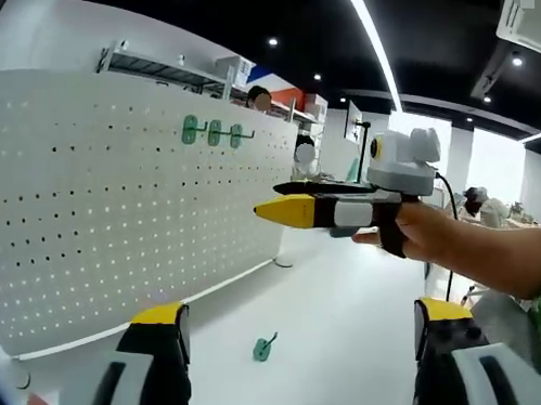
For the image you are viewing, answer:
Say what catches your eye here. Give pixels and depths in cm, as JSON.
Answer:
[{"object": "white table", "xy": [325, 334], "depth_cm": 35.8}, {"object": "white pegboard", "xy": [119, 204], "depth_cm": 26.2}]

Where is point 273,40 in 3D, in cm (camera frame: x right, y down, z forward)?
(-3.0, -265.3, 309.5)

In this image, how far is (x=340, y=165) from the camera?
5403 millimetres

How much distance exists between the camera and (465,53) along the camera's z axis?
69.56 inches

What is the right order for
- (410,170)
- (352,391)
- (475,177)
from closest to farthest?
(410,170), (352,391), (475,177)

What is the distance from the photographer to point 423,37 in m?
1.92

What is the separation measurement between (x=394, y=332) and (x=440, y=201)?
151.43 inches

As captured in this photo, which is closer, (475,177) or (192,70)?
(192,70)

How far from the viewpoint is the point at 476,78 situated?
2.18 meters

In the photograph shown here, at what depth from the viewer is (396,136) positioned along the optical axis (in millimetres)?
196

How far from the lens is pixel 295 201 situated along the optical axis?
18.8 cm

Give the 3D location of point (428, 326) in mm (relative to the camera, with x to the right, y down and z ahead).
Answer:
(63, 52, 67)

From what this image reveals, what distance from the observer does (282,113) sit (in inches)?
157.41

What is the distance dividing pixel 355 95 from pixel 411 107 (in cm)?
151.4

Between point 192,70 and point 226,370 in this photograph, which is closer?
point 226,370

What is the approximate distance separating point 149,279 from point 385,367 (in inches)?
16.03

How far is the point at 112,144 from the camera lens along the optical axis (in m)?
0.23

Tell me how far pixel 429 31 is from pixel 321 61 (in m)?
2.29
